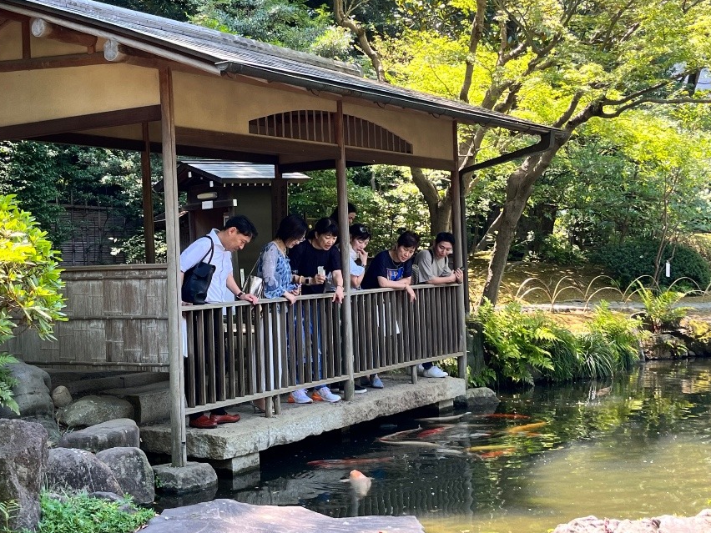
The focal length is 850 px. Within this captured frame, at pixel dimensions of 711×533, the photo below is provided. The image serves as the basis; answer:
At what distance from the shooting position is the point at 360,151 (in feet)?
33.7

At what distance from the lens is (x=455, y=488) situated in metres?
7.60

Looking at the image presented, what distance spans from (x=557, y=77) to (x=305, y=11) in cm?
952

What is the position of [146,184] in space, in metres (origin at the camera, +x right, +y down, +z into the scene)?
(-2.51, -0.98, 10.15)

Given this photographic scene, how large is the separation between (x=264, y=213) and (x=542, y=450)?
7.28 meters

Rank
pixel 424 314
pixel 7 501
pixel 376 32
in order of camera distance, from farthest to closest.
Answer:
pixel 376 32
pixel 424 314
pixel 7 501

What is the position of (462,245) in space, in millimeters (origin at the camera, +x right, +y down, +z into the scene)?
(1597, -311, 12621)

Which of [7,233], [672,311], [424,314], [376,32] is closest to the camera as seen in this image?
[7,233]

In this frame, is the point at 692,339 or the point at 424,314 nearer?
the point at 424,314

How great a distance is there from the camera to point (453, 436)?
9770 millimetres

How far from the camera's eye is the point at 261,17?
63.6ft

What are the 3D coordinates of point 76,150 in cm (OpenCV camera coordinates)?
(-628, -261, 1901)

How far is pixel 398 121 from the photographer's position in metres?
10.9

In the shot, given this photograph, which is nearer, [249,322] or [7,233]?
[7,233]

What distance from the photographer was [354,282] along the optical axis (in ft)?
32.7

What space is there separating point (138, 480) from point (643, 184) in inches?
707

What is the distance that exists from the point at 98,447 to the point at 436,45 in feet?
33.0

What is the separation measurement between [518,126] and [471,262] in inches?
498

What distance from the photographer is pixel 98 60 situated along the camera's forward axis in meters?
7.43

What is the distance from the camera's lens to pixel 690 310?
18862 mm

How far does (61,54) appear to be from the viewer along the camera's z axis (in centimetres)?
791

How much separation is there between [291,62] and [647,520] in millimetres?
7171
